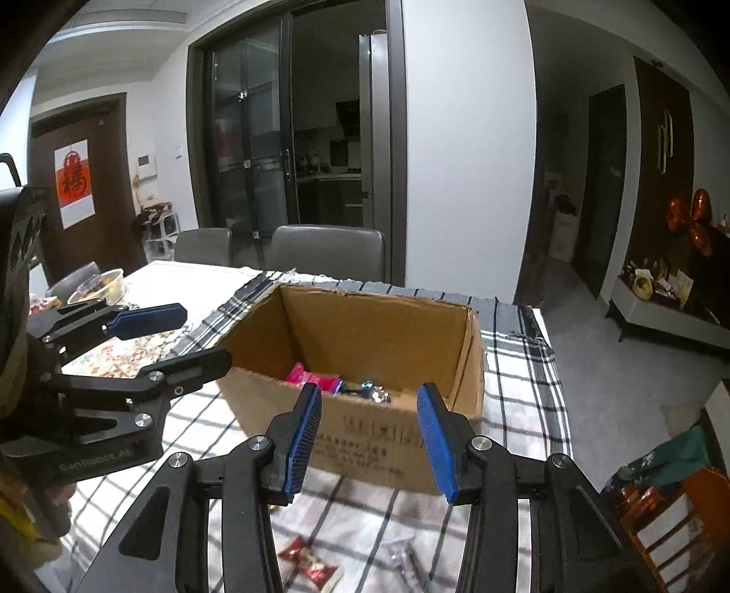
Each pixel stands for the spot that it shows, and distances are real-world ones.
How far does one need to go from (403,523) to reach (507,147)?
1323 millimetres

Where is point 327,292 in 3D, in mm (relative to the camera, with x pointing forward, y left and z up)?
(316, 47, 25)

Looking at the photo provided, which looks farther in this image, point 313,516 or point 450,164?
point 450,164

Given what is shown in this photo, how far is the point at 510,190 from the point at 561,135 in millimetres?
2596

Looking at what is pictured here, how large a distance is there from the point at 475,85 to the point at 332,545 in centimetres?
146.5

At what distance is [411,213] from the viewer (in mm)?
1291

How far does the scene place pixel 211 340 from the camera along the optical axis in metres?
0.489

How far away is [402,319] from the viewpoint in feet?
1.011

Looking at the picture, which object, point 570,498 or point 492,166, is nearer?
point 570,498

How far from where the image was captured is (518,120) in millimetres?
872

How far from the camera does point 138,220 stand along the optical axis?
1.617 meters

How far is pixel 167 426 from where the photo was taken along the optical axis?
30.9 centimetres

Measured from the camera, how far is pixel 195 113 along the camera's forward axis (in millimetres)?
1335

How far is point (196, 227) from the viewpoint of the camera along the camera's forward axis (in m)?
1.801

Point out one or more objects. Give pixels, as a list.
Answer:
- silvery wrapper (406,557)

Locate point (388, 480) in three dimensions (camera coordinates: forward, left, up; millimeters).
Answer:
(242, -19, -163)

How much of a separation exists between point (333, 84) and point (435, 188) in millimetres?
2871
